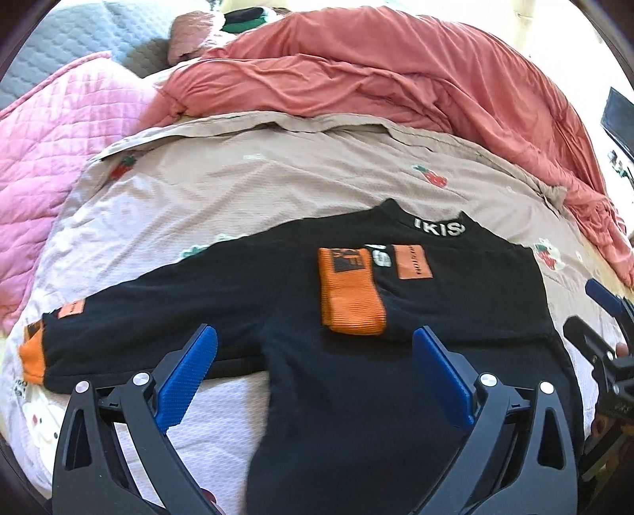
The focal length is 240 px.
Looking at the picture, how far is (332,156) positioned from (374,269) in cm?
23.5

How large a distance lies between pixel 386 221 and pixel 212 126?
35.2 cm

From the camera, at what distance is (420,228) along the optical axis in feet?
0.972

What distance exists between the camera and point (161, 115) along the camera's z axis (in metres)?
0.447

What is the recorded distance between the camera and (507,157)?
0.453 meters

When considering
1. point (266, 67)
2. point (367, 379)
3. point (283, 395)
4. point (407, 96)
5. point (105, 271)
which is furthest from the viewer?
point (407, 96)

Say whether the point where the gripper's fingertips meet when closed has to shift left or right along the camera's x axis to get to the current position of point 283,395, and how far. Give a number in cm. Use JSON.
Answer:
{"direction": "left", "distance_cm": 2.2}

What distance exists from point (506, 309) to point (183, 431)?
0.358m

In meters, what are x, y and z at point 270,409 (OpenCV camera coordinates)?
(-0.030, 0.103, 0.145)

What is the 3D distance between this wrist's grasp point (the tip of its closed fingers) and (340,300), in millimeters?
82

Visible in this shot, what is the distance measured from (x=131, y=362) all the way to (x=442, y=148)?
0.642 metres

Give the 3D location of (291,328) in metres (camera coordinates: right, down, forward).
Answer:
(-0.019, 0.055, 0.195)

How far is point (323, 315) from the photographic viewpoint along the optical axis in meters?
0.208

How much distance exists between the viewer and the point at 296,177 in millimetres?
330

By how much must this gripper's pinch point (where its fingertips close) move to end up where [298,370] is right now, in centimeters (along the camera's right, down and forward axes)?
(-1.2, 4.8, 4.0)

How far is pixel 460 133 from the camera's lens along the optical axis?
0.501m

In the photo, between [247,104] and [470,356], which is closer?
[470,356]

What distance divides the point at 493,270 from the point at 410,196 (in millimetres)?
170

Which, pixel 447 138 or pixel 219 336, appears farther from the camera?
pixel 447 138

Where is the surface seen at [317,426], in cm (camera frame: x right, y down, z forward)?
(0.2, 12.0, 14.6)

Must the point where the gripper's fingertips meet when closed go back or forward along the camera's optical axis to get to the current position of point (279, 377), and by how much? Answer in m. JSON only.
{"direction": "forward", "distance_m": 0.030}

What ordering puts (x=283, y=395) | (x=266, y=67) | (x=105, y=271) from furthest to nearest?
(x=266, y=67) > (x=105, y=271) > (x=283, y=395)

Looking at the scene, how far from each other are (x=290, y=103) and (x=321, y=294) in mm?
402

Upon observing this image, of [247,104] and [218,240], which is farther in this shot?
[247,104]

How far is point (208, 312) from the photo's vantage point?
0.631 feet

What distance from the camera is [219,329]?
18.7cm

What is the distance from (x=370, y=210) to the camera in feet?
0.971
